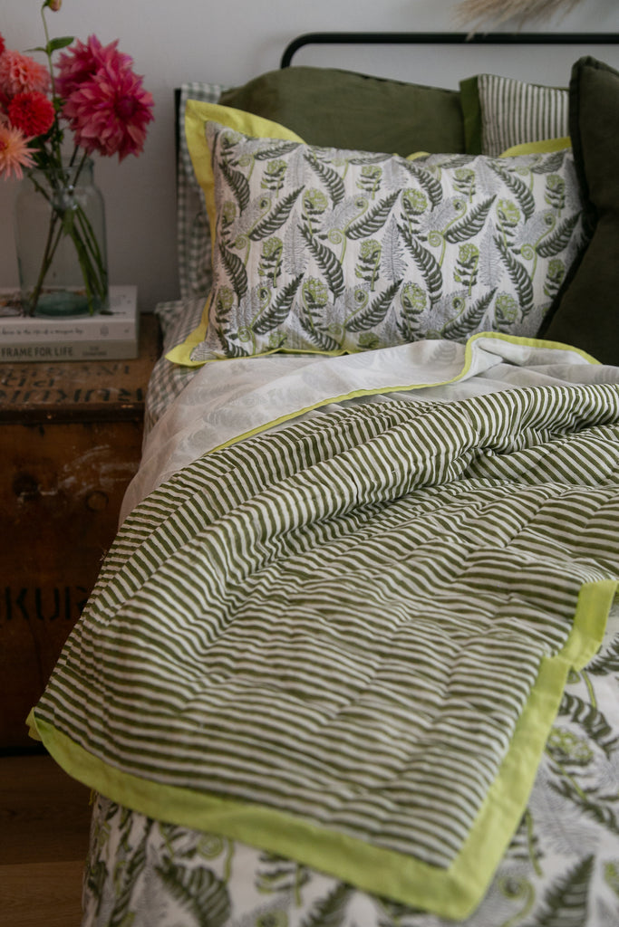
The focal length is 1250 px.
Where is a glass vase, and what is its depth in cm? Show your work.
Position in the image: (62, 242)
Opposite edges: (57, 167), (65, 314)
Apparent size = sqrt((65 - 57)^2 + (314 - 167)^2) = 147 px
True size: about 26.4 cm
Depth = focal length * true size / apparent size = 1250 * 26.4 / 147 = 224.5 cm
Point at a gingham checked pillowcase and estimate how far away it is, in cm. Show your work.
Position in the image: (193, 204)
Opposite edges: (191, 297), (193, 81)
Apparent size = sqrt((193 - 191)^2 + (297 - 81)^2) = 216 px
True size: about 41.0 cm
Depth = focal length * true size / apparent size = 1250 * 41.0 / 216 = 237.3 cm
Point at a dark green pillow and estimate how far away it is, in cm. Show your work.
Position in the image: (355, 110)
Opposite edges: (226, 91), (463, 127)
Apparent size = sqrt((463 - 226)^2 + (127 - 91)^2) = 240 px
True size: about 43.6 cm
Depth = focal length * true size / apparent size = 1250 * 43.6 / 240 = 227.1 cm
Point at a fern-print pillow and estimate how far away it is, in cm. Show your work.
Position in the image: (381, 244)
Opposite edges: (214, 256), (578, 234)
Apparent size = sqrt((578 - 214)^2 + (256 - 234)^2) = 365 px
True size: about 59.9 cm
Depth = focal length * true size / apparent size = 1250 * 59.9 / 365 = 205.1 cm
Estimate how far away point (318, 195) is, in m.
2.023
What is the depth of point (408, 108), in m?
2.281
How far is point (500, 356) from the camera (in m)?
1.989
